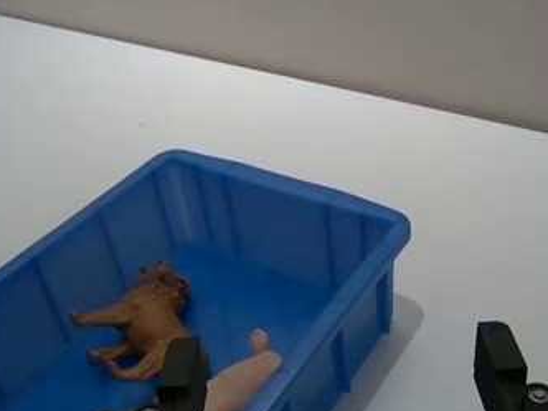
Operator: As seen in the photo, which lies farther from the camera: the pink pig at (228, 395) or the blue box at (292, 200)?
Robot: The blue box.
Operator: How distant is the pink pig at (228, 395) from the brown lion at (137, 317)? No need to be exact.
Robot: 0.09 m.
Operator: I'm checking: the brown lion at (137, 317) further than 0.21 m from the camera?
Robot: Yes.
Operator: the depth at the spot at pixel (462, 33)? No need to be exact.
Robot: 0.52 m.
Operator: From this vantage point, how far off is the spot at pixel (321, 283)? No need to be exact.
Robot: 0.40 m.
Operator: I'm trying to tell which is farther from the camera, the spot at pixel (32, 144) or the spot at pixel (510, 210).
Robot: The spot at pixel (32, 144).
Operator: Estimate the real-world distance between the blue box at (292, 200) and the spot at pixel (510, 210). No need to be exact.
Robot: 0.17 m.
